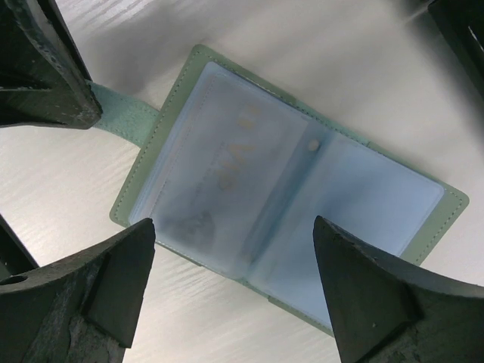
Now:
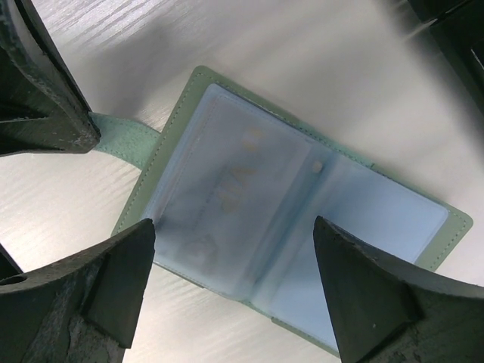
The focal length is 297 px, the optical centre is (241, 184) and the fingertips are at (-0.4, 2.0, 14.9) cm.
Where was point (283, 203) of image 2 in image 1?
[280, 181]
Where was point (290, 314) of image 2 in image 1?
[287, 294]
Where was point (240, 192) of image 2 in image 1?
[236, 169]
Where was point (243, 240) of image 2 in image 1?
[240, 219]
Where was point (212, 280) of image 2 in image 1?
[209, 258]
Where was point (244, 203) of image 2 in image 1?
[241, 180]
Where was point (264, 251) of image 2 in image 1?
[260, 230]
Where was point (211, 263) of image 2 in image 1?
[208, 241]
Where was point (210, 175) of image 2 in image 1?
[207, 153]
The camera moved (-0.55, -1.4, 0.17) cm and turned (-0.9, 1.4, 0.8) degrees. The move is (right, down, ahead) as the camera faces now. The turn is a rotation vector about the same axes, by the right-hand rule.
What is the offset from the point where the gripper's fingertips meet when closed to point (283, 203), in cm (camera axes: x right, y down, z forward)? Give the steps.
In image 1: (280, 181)
Lens distortion: small
Without the rotation = (280, 181) rotated by (0.9, -1.4, -0.8) degrees = (273, 176)
Shift in y = 176 − 203 = -27 px
Pixels from centre = 176 − 184 = -8 px
Depth = (focal length × move down − pixels from centre × move ahead) / shift = (297 × (-1.4) − (-8) × 0.17) / (-27) = (-415.8 − (-1.36)) / (-27) = -414.44 / (-27) = 15.3 cm
Right of the camera = (x − centre x) × depth / focal length = (283 − 241) × 15.3 / 297 = 2.2 cm
Down from the camera = (y − centre y) × depth / focal length = (203 − 184) × 15.3 / 297 = 1.0 cm
From the fingertips = (right, down, depth) − fingertips = (2.2, 1.0, 15.3) − (-0.4, 2.0, 14.9) = (2.6, -1.0, 0.4) cm
Between the fingers? maybe
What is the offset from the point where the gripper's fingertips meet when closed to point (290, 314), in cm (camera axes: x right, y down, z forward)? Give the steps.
In image 1: (287, 294)
Lens distortion: small
Without the rotation = (287, 294) rotated by (0.9, -1.4, -0.8) degrees = (281, 288)
Shift in y = 288 − 314 = -26 px
Pixels from centre = 288 − 184 = 104 px
Depth = (focal length × move down − pixels from centre × move ahead) / shift = (297 × (-1.4) − 104 × 0.17) / (-26) = (-415.8 − 17.68) / (-26) = -433.48 / (-26) = 16.7 cm
Right of the camera = (x − centre x) × depth / focal length = (290 − 241) × 16.7 / 297 = 2.8 cm
Down from the camera = (y − centre y) × depth / focal length = (314 − 184) × 16.7 / 297 = 7.3 cm
From the fingertips = (right, down, depth) − fingertips = (2.8, 7.3, 16.7) − (-0.4, 2.0, 14.9) = (3.2, 5.3, 1.8) cm
Between the fingers? no
